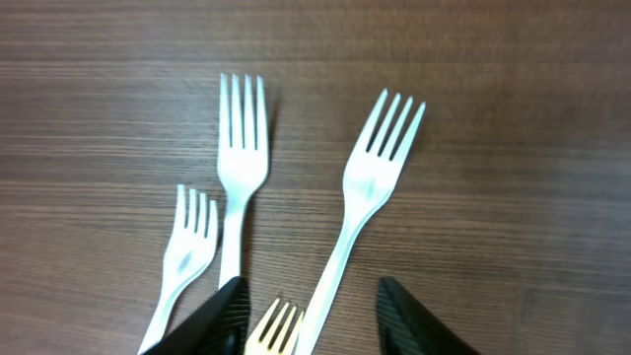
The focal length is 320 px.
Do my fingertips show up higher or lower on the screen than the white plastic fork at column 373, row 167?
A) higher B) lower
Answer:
B
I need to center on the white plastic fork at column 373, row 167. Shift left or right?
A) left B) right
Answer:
B
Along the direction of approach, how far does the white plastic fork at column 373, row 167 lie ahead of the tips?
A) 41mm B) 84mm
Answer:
B
